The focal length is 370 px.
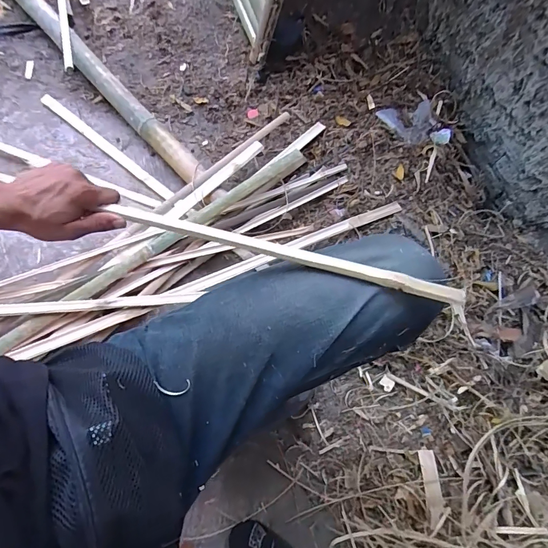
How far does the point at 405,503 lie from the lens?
690 mm

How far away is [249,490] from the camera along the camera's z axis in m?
0.70

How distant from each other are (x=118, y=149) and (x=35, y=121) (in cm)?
26.0

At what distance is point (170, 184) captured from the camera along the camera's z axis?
3.280ft

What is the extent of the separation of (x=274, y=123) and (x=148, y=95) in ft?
1.32

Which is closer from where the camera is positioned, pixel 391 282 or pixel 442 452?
pixel 391 282

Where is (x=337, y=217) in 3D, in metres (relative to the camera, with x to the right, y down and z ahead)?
(0.154, -0.138, 0.903)

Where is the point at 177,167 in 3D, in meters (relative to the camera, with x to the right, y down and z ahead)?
(-0.244, -0.269, 0.936)

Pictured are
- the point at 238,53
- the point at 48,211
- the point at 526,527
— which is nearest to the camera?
the point at 48,211

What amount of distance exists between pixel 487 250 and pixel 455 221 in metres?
0.10

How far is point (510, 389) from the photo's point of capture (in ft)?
2.36

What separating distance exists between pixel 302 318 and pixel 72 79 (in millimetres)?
1148

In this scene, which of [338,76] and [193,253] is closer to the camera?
[193,253]

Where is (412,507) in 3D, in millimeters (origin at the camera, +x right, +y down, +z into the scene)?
(258, 432, 687)

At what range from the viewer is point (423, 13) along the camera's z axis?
1.06 m

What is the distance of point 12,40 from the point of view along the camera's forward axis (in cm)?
117.9

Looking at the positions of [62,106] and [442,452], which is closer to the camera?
[442,452]

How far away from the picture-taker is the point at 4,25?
3.937ft

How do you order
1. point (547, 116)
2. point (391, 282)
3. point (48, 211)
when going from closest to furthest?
point (391, 282)
point (48, 211)
point (547, 116)

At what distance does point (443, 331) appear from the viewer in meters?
0.80

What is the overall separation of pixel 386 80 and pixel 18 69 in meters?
1.11

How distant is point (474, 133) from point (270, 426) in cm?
90.8

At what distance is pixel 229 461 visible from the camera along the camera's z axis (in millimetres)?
722
